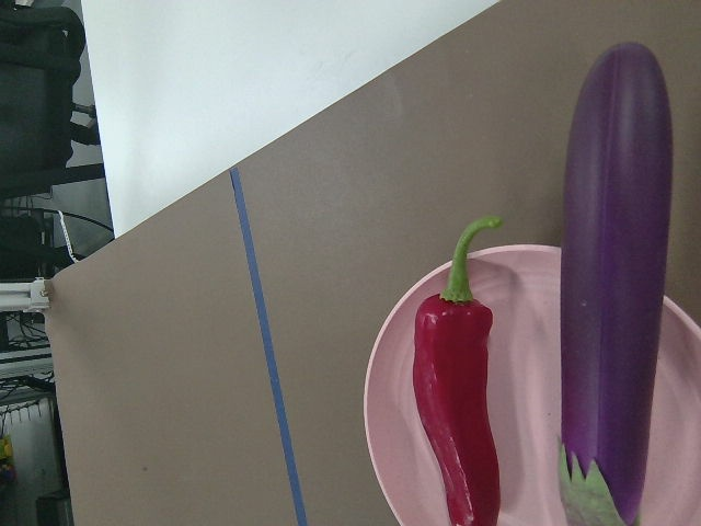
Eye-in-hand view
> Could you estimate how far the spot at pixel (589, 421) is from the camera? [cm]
It's roughly 22.6cm from the lens.
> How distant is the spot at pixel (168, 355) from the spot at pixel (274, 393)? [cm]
~15.2cm
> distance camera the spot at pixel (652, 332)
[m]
It's roughly 0.210m from the lens.
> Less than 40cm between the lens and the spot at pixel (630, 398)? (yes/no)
Yes.
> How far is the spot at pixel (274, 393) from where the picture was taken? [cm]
Somewhere near 42.0cm.
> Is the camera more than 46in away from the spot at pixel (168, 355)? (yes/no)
No.
